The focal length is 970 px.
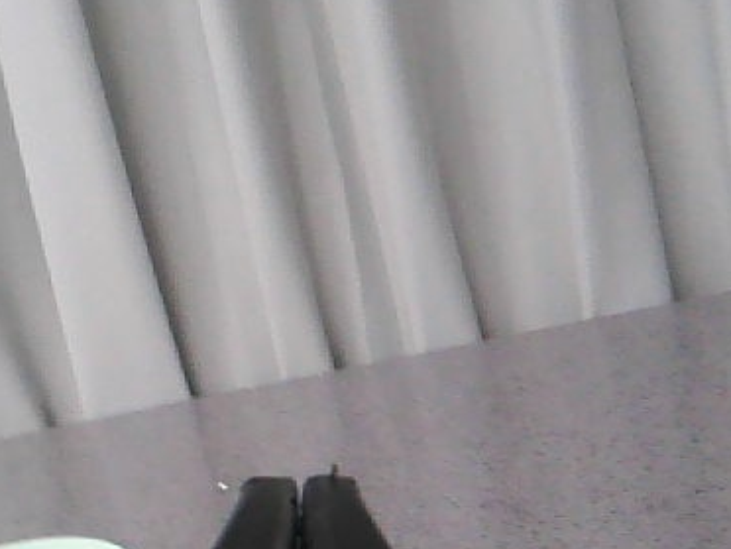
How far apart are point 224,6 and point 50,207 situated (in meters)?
0.205

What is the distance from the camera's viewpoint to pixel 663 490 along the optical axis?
457 millimetres

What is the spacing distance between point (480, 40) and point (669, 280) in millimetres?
263

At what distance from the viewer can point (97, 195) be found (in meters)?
0.745

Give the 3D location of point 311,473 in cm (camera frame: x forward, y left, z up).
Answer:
(55.1, 3.1, -11.4)

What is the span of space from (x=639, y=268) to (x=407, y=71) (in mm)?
260

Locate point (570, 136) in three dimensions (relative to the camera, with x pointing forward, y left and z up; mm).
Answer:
(814, -167, 113)

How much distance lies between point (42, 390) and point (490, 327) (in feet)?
1.238

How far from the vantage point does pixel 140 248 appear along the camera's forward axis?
2.496ft

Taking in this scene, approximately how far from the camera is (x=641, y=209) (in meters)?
0.841

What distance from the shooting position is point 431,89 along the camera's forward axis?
0.796m

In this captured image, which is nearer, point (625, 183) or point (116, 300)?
point (116, 300)

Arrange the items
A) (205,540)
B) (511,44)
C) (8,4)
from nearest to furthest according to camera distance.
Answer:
(205,540), (8,4), (511,44)

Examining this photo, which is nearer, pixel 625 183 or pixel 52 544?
pixel 52 544

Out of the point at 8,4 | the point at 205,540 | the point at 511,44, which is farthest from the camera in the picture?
the point at 511,44

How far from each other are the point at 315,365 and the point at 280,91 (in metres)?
0.221

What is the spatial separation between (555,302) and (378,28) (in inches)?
10.72

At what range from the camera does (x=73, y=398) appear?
2.553ft

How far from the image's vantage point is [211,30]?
74.0 centimetres

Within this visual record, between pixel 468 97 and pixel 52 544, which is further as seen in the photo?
pixel 468 97

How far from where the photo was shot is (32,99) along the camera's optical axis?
738mm

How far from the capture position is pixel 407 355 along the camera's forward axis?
30.72 inches

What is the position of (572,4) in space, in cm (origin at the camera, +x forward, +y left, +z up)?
(77.8, -16.0, 21.0)
